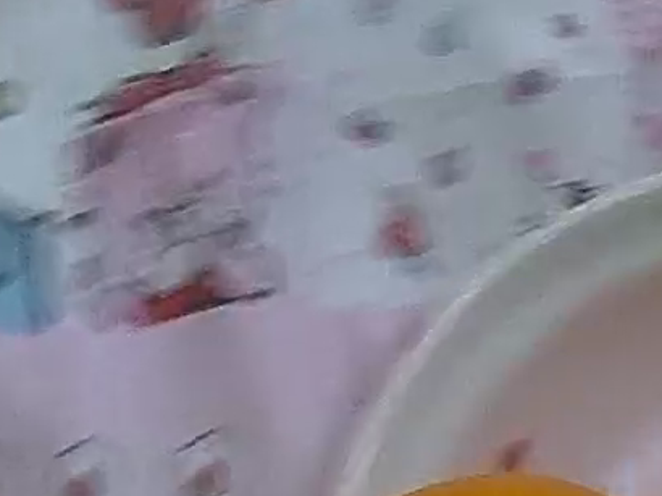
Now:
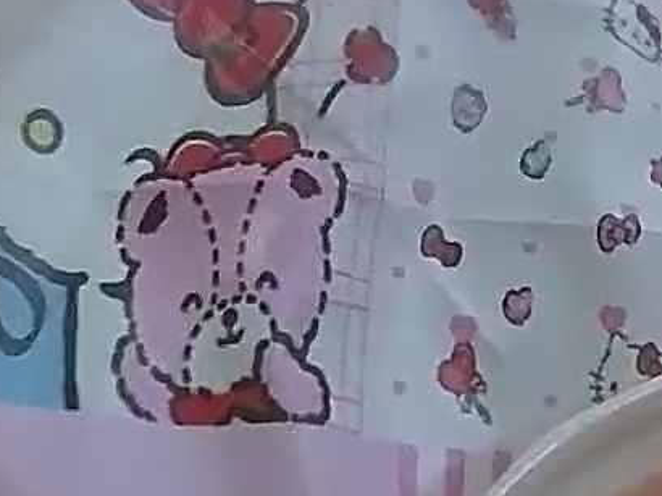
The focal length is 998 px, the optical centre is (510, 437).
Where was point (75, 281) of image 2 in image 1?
[39, 221]
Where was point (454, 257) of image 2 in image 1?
[374, 136]
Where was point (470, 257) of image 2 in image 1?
[389, 133]
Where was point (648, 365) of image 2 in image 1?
[572, 201]
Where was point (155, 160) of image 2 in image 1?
[98, 106]
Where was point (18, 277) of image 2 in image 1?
out of view
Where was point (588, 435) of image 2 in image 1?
[513, 269]
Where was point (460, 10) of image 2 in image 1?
out of view
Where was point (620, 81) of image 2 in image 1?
out of view
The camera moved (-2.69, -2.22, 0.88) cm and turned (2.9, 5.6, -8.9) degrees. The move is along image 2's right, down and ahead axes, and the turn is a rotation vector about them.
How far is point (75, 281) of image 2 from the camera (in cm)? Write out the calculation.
Same point in image 1: (39, 221)
Lens distortion: too large to triangulate
Estimated depth ≈ 16.6 cm
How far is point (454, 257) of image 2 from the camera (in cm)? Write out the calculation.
Same point in image 1: (374, 136)
Lens distortion: too large to triangulate
Estimated depth ≈ 19.0 cm
